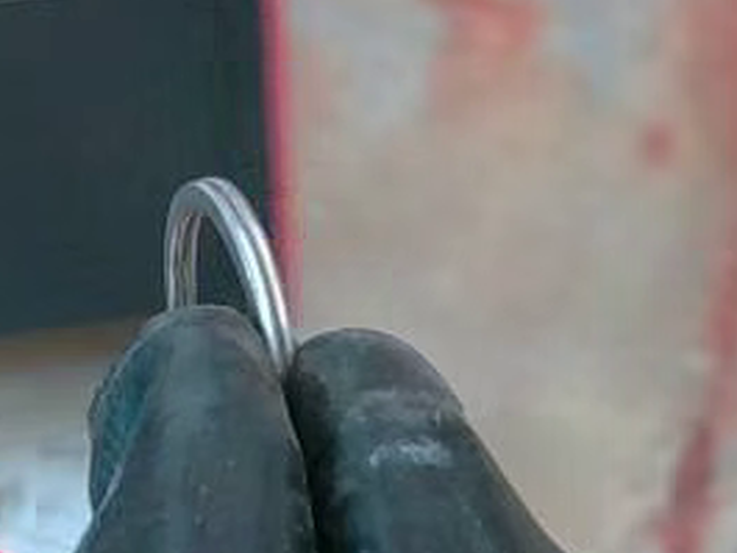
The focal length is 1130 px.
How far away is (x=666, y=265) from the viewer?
1.178ft

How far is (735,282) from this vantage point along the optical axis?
1.218 feet

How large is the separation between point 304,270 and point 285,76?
58mm

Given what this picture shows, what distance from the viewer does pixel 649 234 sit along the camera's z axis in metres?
0.351

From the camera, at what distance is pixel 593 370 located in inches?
14.70

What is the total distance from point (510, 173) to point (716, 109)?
0.061m

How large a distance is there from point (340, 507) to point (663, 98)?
0.280 m

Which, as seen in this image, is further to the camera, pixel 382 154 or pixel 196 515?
pixel 382 154

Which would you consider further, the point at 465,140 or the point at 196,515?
the point at 465,140

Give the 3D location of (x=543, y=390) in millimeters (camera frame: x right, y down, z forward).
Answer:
(55, 37, 372)

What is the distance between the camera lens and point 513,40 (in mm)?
305

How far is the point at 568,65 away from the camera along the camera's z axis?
0.314m

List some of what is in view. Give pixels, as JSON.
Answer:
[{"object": "silver key ring", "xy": [229, 262]}]

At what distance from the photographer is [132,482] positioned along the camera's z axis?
0.066m

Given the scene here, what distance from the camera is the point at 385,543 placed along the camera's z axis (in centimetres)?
6.4

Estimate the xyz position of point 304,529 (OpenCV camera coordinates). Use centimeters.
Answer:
(-0.4, 1.5, 6.6)

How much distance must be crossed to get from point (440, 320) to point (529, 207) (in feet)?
0.141
